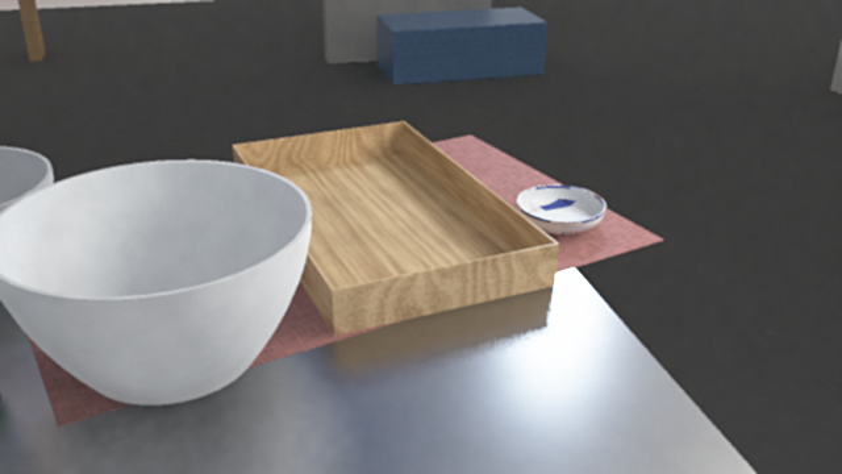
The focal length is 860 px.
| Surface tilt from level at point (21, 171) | 76° |
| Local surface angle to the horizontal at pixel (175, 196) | 76° |
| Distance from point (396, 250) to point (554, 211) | 0.173 m |
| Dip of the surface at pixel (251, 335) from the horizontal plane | 66° |
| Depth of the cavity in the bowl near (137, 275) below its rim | 0.104 m |
